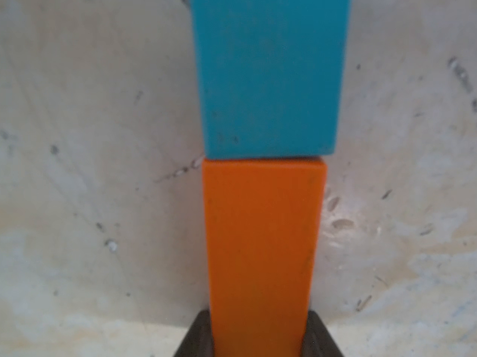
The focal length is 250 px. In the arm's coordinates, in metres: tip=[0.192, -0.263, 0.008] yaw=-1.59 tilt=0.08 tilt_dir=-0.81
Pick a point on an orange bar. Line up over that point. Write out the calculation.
Orange bar: pixel (259, 345)
Where the gripper would land: (250, 318)
Error right in the picture ≈ 0.002 m
Error up in the picture ≈ 0.008 m (measured parallel to the ground, though from here the point appears below the landing spot)
Picture right, in the arm's axes = (cos(yaw), sin(yaw)) = (cos(-1.59), sin(-1.59)) = (-0.019, -1.000)
Picture up, in the arm's axes = (-sin(yaw), cos(yaw)) = (1.000, -0.019)
Move = error right × picture right + error up × picture up = 0.002 × (-0.019, -1.000) + 0.008 × (1.000, -0.019) = (0.008, -0.002) m
Goal = tip + move = (0.192, -0.263) + (0.008, -0.002) = (0.200, -0.265) m
Length of the move = √(0.008² + (-0.002)²) = 0.008 m
Lined up before moving (within 0.02 m)? 0.008 < 0.02, so yes
